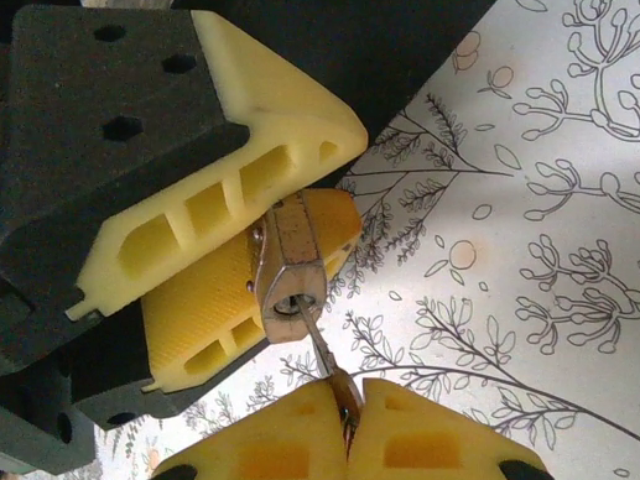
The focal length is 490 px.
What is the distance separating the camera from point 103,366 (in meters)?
0.104

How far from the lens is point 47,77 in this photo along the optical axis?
79 mm

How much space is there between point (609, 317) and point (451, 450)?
64 millimetres

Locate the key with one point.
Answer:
(322, 356)

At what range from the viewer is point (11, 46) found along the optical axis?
0.286 feet

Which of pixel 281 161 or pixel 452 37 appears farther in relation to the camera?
pixel 452 37

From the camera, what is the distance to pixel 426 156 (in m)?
0.159

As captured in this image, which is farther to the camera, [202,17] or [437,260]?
[437,260]

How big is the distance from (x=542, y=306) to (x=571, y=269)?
1.2cm

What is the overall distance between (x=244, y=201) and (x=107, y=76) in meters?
0.030

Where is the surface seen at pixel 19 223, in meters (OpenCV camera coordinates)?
(-0.037, -0.002, 0.061)

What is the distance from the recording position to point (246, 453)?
72mm

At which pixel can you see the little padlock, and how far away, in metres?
(290, 266), 0.090 metres

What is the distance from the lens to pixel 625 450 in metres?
0.103

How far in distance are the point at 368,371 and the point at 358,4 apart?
115mm

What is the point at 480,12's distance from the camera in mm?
149

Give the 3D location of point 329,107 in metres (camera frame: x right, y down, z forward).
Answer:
(0.002, -0.026, 0.093)

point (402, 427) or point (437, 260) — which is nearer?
point (402, 427)

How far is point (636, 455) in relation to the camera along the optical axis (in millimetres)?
101
